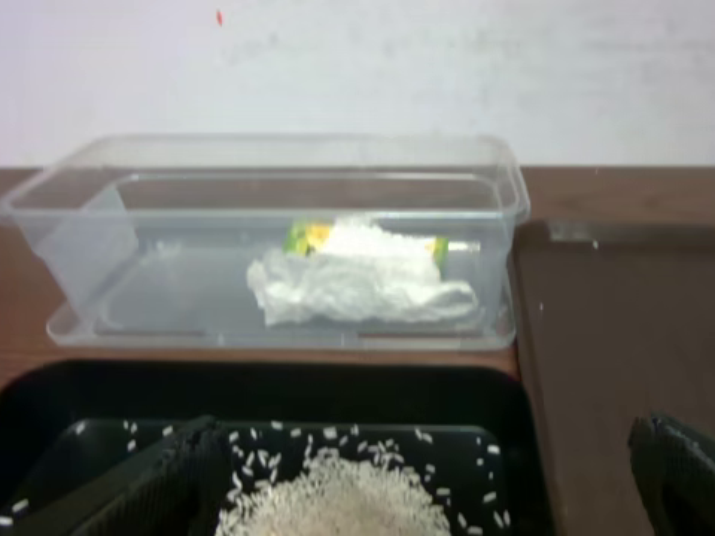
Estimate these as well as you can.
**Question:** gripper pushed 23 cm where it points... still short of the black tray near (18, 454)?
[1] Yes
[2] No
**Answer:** [2] No

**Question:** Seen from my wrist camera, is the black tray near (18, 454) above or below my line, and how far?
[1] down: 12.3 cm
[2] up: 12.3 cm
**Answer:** [1] down: 12.3 cm

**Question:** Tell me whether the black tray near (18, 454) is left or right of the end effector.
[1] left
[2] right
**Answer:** [1] left

